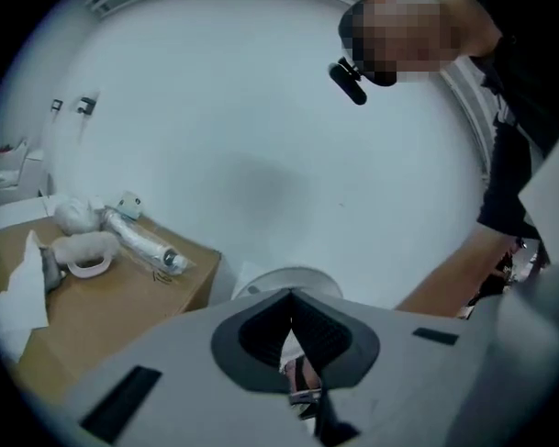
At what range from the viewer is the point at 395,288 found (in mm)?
698

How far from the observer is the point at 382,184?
551 mm

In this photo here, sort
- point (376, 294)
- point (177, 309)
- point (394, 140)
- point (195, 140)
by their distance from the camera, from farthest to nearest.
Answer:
point (376, 294) → point (394, 140) → point (195, 140) → point (177, 309)

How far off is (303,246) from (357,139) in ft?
1.75

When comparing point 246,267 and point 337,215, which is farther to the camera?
point 337,215

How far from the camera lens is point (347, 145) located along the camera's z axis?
0.50m

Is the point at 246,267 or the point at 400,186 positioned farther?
the point at 400,186

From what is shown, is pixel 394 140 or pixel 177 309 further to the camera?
pixel 394 140

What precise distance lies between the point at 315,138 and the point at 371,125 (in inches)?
12.24

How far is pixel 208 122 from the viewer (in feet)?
1.45

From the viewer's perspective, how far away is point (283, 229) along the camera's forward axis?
1.806 feet

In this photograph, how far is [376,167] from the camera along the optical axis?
53.3cm

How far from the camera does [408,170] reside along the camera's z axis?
54.9 cm

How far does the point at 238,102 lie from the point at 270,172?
1.058 ft

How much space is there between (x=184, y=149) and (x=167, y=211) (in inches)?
10.26

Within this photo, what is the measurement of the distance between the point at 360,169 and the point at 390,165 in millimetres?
198

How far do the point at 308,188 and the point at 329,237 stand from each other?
22.6 centimetres

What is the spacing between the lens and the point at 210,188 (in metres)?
0.49

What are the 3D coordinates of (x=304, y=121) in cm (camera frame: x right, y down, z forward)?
(9.5, -40.8, 47.3)

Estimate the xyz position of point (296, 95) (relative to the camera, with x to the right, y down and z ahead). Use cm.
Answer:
(6.2, -52.7, 44.7)

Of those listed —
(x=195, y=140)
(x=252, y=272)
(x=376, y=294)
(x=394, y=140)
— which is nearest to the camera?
(x=252, y=272)

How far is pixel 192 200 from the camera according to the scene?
0.49 metres

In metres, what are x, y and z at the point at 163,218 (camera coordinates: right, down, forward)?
(-0.487, -0.019, 0.492)
